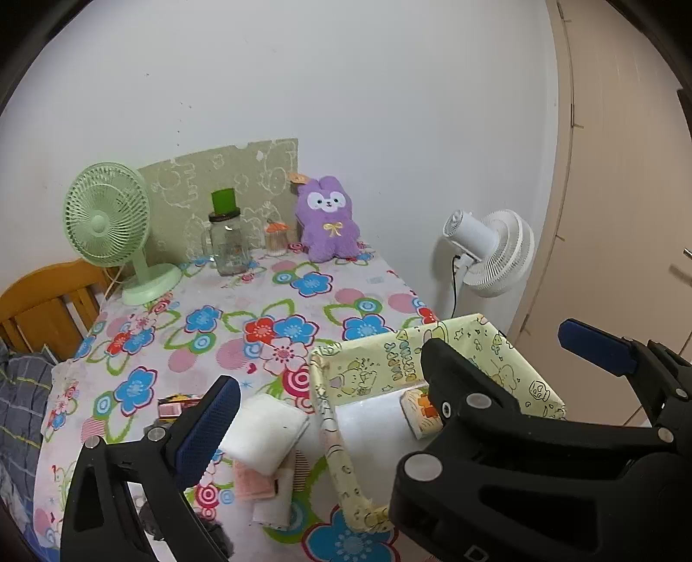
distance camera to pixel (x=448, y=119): 62.9 centimeters
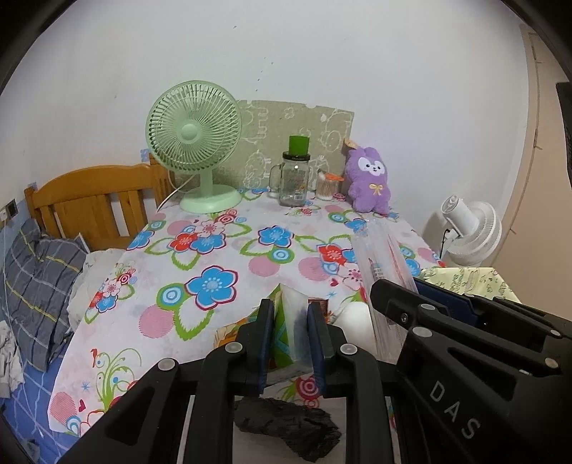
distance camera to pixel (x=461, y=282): 25.3 centimeters
